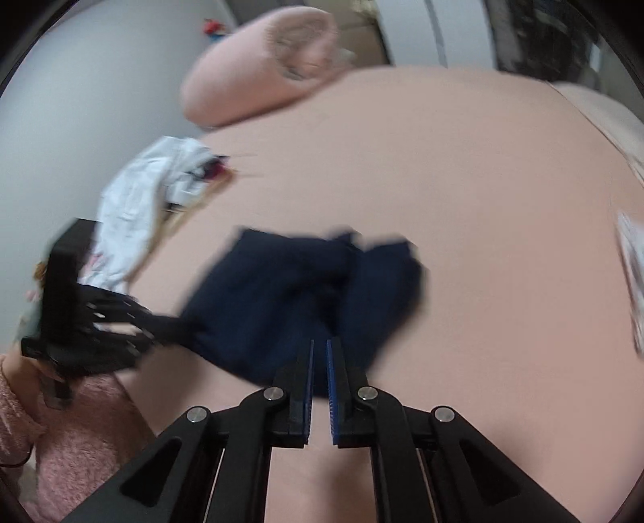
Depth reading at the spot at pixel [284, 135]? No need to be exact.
About 58 centimeters.
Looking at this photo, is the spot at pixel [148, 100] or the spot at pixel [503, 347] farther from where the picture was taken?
The spot at pixel [148, 100].
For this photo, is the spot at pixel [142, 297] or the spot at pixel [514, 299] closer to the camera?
The spot at pixel [514, 299].
